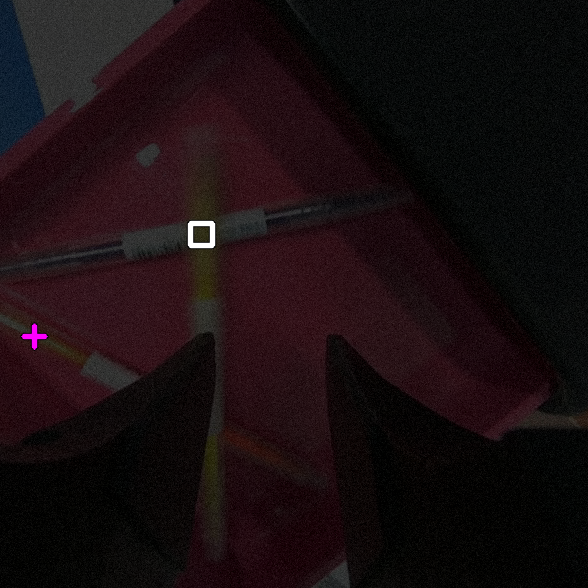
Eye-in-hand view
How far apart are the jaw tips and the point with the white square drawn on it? 5 cm
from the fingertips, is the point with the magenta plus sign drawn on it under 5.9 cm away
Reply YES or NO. NO
